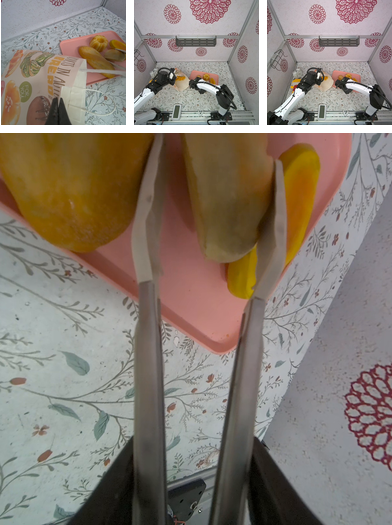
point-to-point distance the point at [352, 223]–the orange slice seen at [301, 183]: 24 cm
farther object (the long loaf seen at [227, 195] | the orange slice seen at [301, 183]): the orange slice
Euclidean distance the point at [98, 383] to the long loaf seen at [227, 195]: 16 cm
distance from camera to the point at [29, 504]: 19 cm
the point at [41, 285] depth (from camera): 13 cm
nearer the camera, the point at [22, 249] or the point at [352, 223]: the point at [22, 249]
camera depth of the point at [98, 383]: 18 cm
